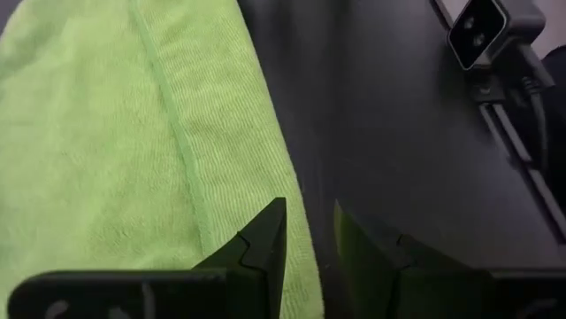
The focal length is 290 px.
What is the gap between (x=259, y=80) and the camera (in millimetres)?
186

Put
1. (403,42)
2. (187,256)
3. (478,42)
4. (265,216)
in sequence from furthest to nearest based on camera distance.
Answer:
(403,42) → (478,42) → (187,256) → (265,216)

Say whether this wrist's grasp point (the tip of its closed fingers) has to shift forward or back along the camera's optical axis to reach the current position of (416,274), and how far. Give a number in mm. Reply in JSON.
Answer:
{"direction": "back", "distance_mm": 55}

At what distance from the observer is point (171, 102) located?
0.584 ft

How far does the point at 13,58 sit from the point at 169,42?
14.5 centimetres

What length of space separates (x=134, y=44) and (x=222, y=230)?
0.184 m

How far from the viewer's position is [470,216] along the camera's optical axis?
163 mm

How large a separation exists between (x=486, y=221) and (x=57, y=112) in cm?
29.3

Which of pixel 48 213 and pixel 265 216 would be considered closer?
pixel 265 216

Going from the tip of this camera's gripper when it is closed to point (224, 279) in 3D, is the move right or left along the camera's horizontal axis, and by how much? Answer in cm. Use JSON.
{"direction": "left", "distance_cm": 1.8}

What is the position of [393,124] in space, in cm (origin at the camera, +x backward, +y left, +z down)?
(-20.0, -7.5, -2.7)

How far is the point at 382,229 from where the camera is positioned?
3.05 inches

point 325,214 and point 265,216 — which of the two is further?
point 325,214

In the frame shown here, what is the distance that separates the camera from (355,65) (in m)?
0.232

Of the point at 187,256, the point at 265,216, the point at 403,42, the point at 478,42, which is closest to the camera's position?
the point at 265,216

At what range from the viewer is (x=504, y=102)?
18.7 cm

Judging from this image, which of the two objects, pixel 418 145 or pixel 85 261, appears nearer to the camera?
pixel 85 261

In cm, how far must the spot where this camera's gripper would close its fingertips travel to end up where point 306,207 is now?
5.6

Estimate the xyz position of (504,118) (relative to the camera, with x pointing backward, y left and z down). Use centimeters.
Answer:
(-19.0, -14.7, -3.0)

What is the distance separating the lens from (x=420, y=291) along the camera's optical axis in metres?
0.051

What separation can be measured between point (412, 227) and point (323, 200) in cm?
5.2

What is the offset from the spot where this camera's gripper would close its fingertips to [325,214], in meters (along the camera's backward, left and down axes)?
(-0.054, -0.013, 0.011)

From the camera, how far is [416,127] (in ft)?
0.653

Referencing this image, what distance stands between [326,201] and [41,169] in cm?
18.7

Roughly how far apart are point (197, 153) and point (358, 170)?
0.097 meters

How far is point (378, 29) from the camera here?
10.05 inches

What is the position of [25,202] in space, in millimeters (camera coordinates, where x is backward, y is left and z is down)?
(-175, 161, 25)
